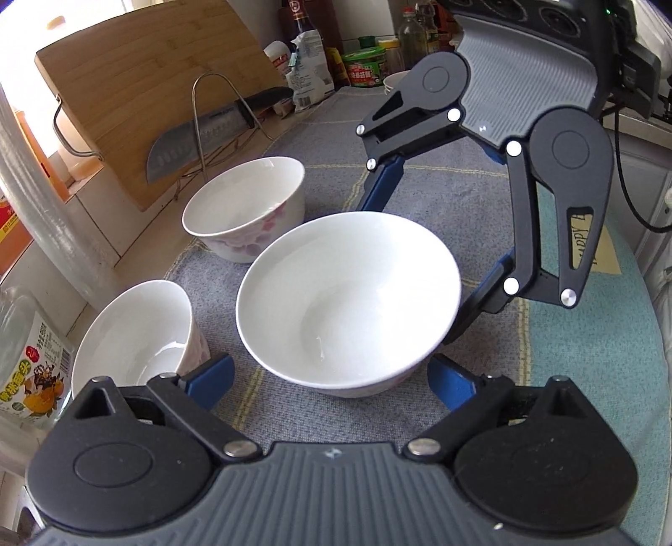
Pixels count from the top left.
Q1. The grey checked cloth at (318, 415) is how far from the cleaver at (177, 150), in millimeters? No need to be exact. Answer in JSON.
A1. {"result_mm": 314}

Q2. Of the cleaver at (177, 150) and the grey checked cloth at (318, 415), which has the smaller depth? Answer in JSON.
A2. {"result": "grey checked cloth"}

Q3. At what distance from the camera does the large white bowl at (348, 294) appear, in millimeters? No need to be exact. Answer in JSON.
A3. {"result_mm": 188}

Q4. What's the depth of point (133, 122) in this frame, in millimeters? No need to be exact. Answer in JSON.
A4. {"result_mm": 260}

Q5. Is point (489, 395) more in the foreground than the wooden cutting board at (147, 104)? Answer in JSON.
A5. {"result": true}

